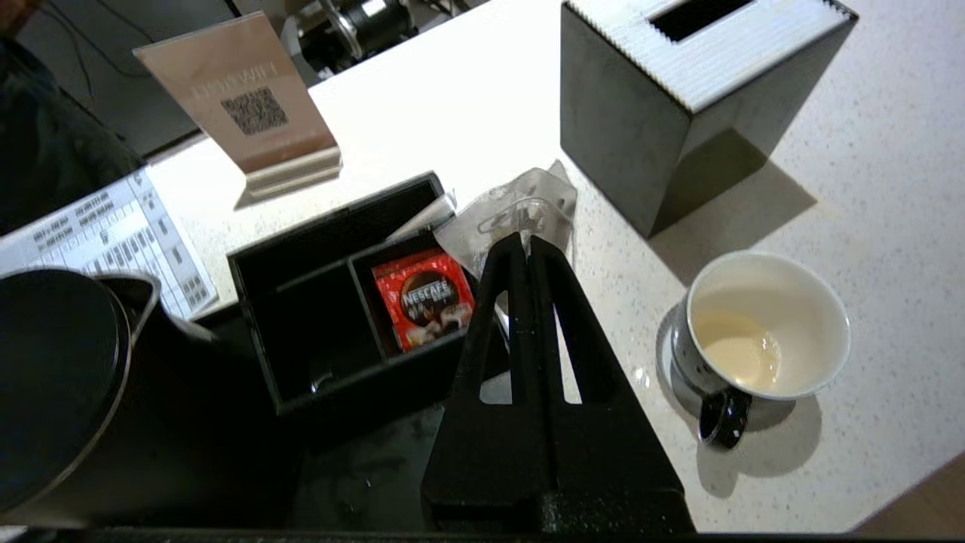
Which is closest to the camera between the little pale yellowish liquid at column 742, row 348 and the QR sign at column 256, row 111?
a) the little pale yellowish liquid
b) the QR sign
a
For my lab report, what is the width of the QR sign at column 256, row 111?
a) 0.020 metres
b) 0.190 metres
c) 0.042 metres
d) 0.090 metres
c
Give me the depth of the red coffee packet at column 424, row 287.
a) 0.244 metres
b) 0.369 metres
b
Depth estimate for the black kettle at column 142, row 438, please.
a) 0.357 metres
b) 0.235 metres
c) 0.155 metres
b
